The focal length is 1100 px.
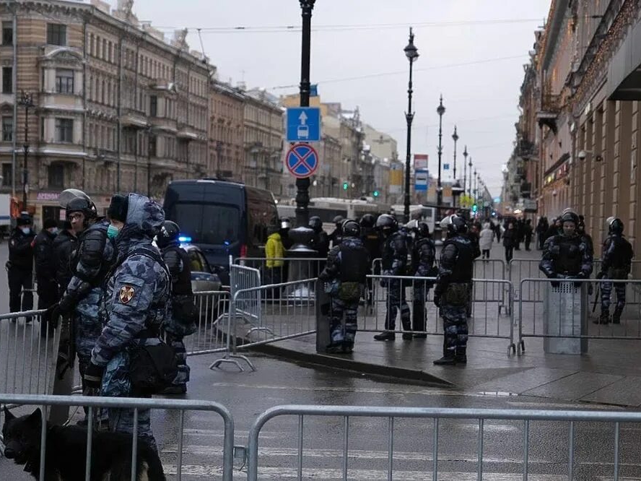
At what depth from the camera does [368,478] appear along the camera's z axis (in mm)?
7446

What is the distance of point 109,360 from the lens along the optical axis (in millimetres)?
6391

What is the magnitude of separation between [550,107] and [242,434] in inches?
1923

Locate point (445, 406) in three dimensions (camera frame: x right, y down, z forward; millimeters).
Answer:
(1229, 1625, 10840)

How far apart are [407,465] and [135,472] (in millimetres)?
2950

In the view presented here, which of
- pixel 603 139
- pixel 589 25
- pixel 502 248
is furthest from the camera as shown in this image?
pixel 502 248

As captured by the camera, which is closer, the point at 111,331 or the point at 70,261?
the point at 111,331

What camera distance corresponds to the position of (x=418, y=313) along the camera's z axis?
53.5 ft

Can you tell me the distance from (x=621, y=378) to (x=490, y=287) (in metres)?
4.21

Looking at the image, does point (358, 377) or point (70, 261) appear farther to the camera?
point (358, 377)

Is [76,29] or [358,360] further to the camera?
[76,29]

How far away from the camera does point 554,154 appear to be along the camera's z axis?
60574 millimetres

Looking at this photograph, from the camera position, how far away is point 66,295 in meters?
8.24

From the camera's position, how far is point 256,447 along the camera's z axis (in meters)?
5.07

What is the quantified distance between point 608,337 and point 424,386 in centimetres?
356

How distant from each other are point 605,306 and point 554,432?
6.36 m

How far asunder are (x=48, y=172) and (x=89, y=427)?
7539 cm

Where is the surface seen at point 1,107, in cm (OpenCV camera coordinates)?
(-2254, -935, 7786)

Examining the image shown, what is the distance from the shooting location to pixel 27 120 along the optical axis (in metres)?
75.7

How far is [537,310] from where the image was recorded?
15.4 meters

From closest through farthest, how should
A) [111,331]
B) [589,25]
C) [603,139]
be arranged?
[111,331]
[603,139]
[589,25]

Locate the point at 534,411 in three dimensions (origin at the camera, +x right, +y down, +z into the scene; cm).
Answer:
(98, 78, 507)

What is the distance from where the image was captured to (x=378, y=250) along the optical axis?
23.4m
